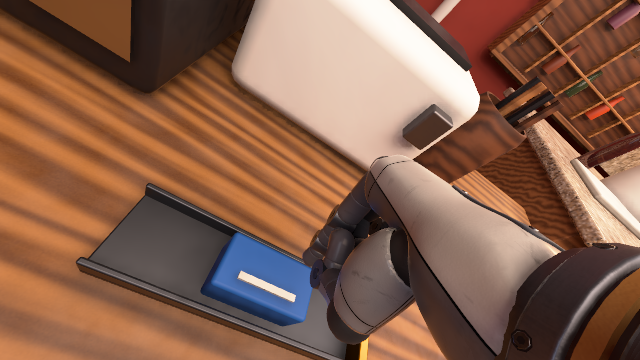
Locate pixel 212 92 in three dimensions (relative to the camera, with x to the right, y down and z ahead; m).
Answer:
(-0.163, -0.132, 0.386)

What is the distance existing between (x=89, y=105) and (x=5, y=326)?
0.214 m

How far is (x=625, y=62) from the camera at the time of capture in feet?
4.887

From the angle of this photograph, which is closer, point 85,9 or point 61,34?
point 85,9

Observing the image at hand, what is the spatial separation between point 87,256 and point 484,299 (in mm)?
287

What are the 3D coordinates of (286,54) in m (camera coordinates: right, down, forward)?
(-0.046, -0.172, 0.350)

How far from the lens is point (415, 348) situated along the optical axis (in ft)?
1.158

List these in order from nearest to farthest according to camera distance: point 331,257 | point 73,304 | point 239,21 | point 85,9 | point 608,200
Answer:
point 331,257 < point 73,304 < point 85,9 < point 239,21 < point 608,200

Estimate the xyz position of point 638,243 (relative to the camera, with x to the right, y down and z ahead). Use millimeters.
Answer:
(1324, 264, 1061)

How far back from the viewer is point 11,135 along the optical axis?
9.09 inches

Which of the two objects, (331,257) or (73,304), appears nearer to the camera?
(331,257)

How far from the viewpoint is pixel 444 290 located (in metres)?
0.070

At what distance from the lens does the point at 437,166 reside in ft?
1.823

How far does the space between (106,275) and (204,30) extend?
1.044 ft

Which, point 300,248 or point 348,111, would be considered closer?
point 300,248

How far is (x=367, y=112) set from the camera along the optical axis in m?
0.387

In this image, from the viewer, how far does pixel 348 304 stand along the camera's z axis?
104 mm

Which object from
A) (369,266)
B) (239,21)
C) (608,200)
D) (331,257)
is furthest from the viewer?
(608,200)

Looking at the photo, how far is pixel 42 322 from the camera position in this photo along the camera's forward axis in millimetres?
187

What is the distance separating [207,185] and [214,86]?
0.176 m

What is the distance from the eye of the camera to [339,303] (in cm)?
10.9

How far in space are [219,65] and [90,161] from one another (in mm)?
249

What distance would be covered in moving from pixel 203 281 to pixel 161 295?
4.2cm
